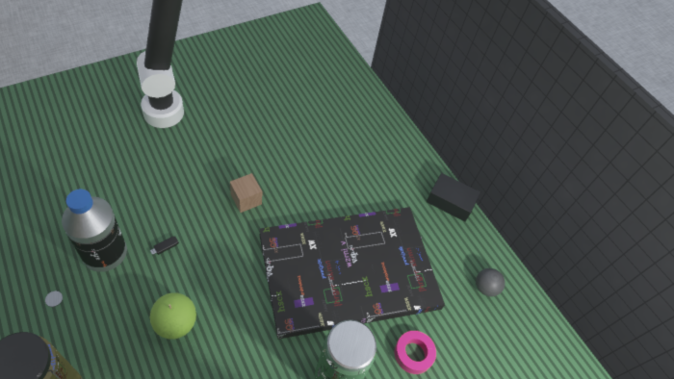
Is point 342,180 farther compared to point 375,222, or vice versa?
point 342,180

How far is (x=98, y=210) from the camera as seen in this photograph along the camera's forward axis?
0.73 m

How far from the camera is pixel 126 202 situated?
878 mm

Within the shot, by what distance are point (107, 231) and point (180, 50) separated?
0.47 meters

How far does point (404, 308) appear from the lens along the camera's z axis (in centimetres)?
82.0

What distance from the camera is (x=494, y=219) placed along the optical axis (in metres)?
1.27

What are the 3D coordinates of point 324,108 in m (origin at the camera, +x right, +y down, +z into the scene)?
(-0.024, -0.153, 1.038)

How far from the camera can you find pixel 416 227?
0.90 meters

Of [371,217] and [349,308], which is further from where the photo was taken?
[371,217]

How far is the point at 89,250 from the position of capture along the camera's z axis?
2.469ft

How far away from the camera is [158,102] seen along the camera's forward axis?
3.047 feet

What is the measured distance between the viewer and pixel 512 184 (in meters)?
1.17

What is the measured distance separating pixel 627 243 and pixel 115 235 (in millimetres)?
824

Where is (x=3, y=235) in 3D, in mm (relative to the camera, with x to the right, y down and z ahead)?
(-505, 70, 822)

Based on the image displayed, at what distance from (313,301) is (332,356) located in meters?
0.17

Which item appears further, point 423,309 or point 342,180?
point 342,180

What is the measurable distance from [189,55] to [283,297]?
542 mm

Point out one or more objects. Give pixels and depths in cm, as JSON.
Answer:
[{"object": "bottle", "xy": [93, 231], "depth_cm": 72.4}, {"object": "jar", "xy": [345, 359], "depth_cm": 64.0}, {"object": "box", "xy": [453, 197], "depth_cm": 92.2}]
